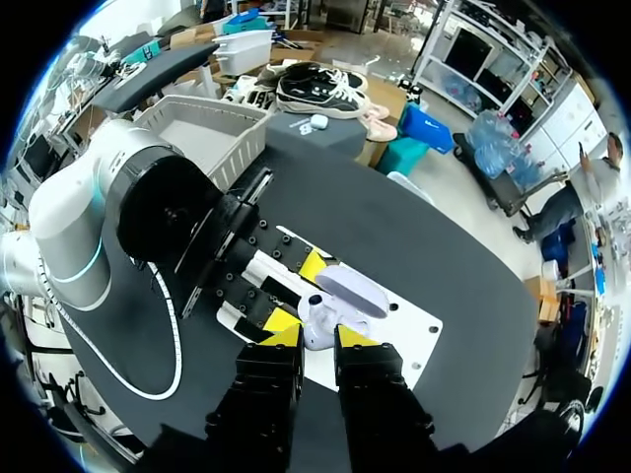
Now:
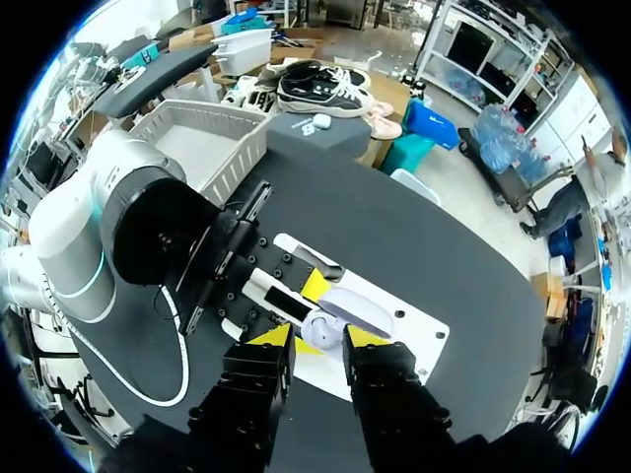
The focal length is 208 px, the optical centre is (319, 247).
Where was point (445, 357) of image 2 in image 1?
[438, 352]
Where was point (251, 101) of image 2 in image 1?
[250, 101]
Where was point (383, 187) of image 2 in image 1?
[378, 186]
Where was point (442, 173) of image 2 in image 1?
[436, 177]
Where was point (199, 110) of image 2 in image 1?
[200, 106]
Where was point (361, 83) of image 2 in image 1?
[358, 85]
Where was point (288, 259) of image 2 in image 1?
[287, 240]
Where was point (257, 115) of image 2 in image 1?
[258, 112]
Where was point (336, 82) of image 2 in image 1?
[334, 84]
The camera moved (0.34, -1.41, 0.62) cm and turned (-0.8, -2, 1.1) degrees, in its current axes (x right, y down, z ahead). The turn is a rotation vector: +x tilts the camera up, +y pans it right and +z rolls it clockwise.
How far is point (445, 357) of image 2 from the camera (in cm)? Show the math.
Same point in image 1: (438, 352)
Lens distortion: too large to triangulate
Depth ≈ 25.2 cm
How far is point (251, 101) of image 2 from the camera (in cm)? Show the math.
Same point in image 1: (250, 101)
Lens distortion: too large to triangulate
Depth ≈ 58.3 cm
